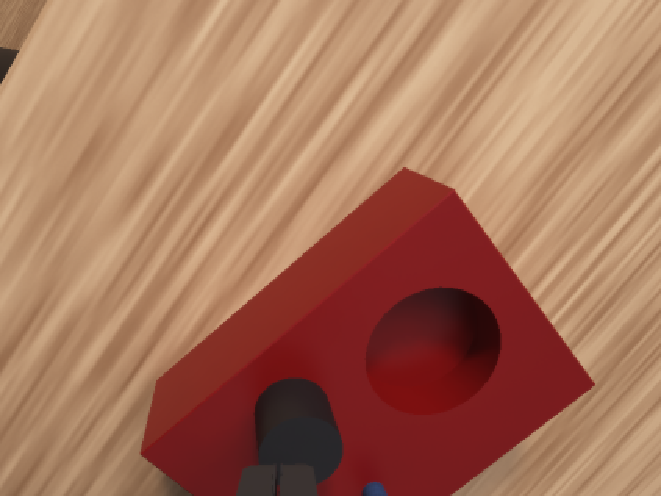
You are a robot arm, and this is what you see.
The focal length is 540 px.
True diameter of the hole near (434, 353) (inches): 2 in
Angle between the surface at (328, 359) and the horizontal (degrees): 0°
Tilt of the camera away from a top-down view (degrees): 19°
